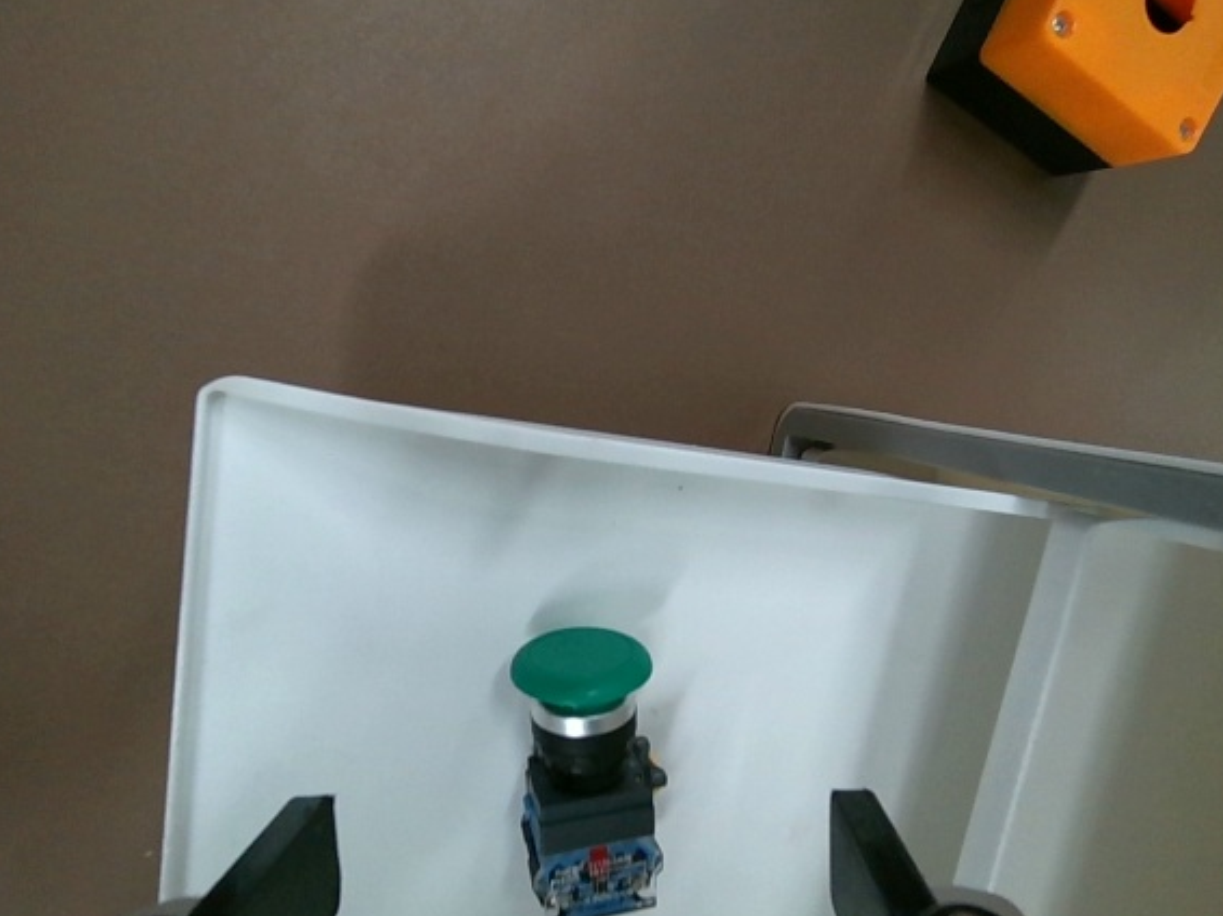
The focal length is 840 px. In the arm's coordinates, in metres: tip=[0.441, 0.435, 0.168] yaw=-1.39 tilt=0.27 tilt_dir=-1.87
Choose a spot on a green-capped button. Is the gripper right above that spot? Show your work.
Green-capped button: pixel (573, 670)
Where the gripper would land: (539, 674)
Error right in the image ≈ 0.009 m
Error up in the image ≈ -0.001 m
Image right, in the arm's axes = (cos(yaw), sin(yaw)) = (cos(-1.39), sin(-1.39)) = (0.180, -0.984)
Image up, in the arm's axes = (-sin(yaw), cos(yaw)) = (0.984, 0.180)
Move = error right · image right + error up · image up = 0.009 · (0.180, -0.984) + (-0.001) · (0.984, 0.180) = (0.001, -0.009) m
Goal = tip + move = (0.441, 0.435) + (0.001, -0.009) = (0.442, 0.426) m
Length of the move = √(0.001² + (-0.009)²) = 0.009 m
Lined up (within 0.02 m)? 0.009 < 0.02, so yes
